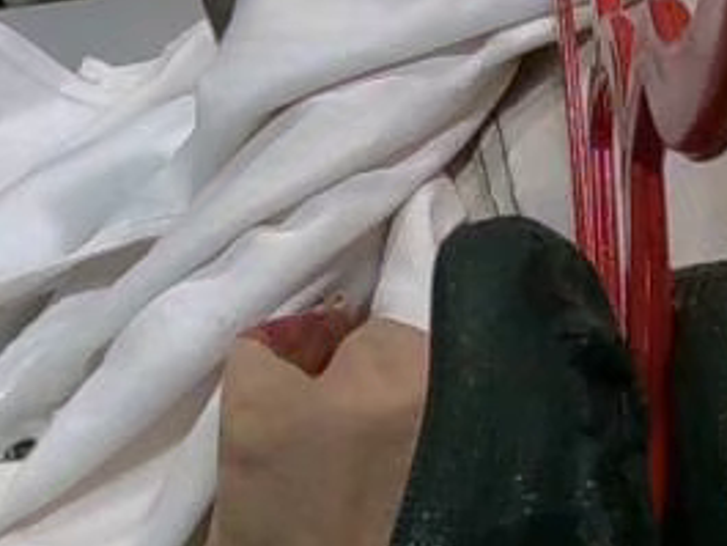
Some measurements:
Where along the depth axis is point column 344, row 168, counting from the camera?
~256 mm
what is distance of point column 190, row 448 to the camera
~230 mm
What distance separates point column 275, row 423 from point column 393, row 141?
~80 mm
